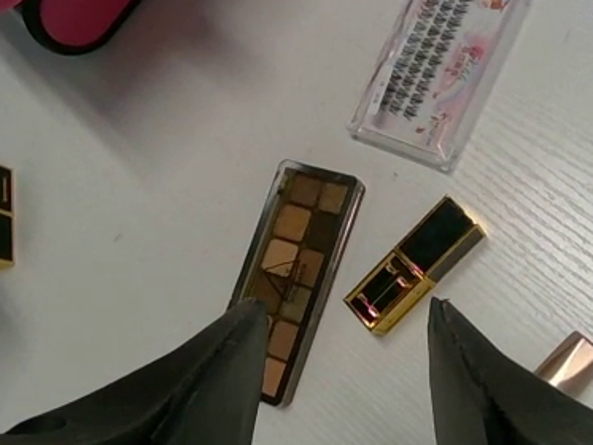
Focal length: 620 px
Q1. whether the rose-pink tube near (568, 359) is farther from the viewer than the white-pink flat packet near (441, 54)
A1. no

